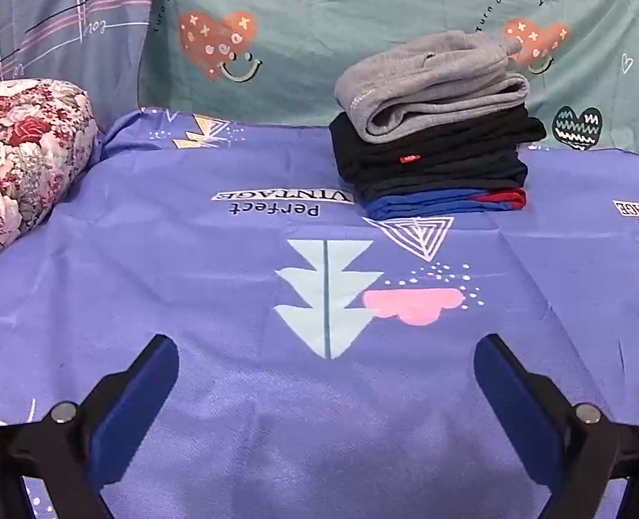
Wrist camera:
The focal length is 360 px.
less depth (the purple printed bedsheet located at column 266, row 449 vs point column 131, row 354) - The purple printed bedsheet located at column 266, row 449.
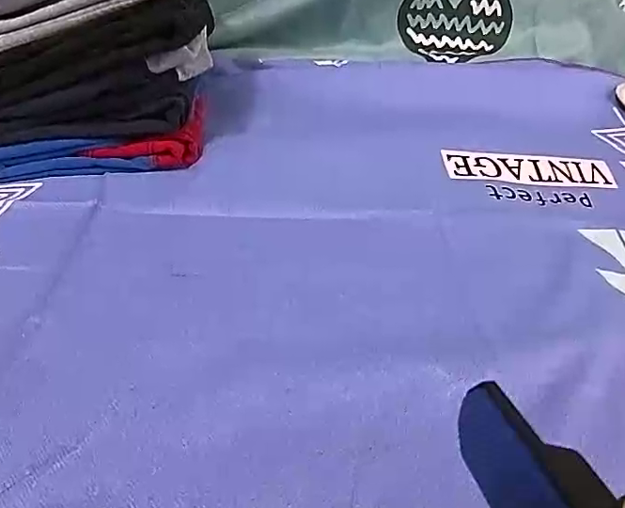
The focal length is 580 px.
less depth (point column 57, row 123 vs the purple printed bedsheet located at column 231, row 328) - The purple printed bedsheet located at column 231, row 328.
